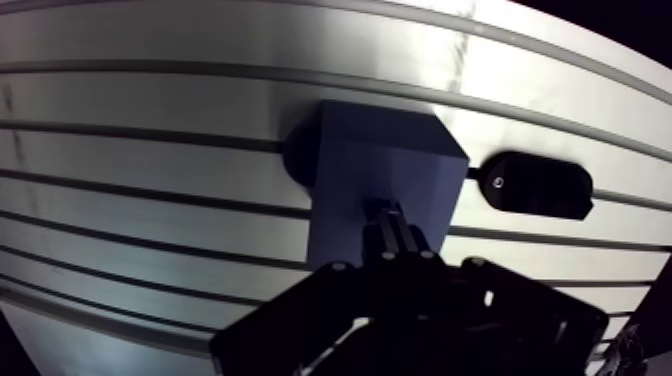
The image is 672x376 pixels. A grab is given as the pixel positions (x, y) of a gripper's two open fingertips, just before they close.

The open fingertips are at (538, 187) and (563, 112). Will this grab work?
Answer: No

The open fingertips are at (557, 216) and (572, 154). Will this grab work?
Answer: Yes

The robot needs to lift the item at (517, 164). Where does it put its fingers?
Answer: [[541, 223], [546, 141]]

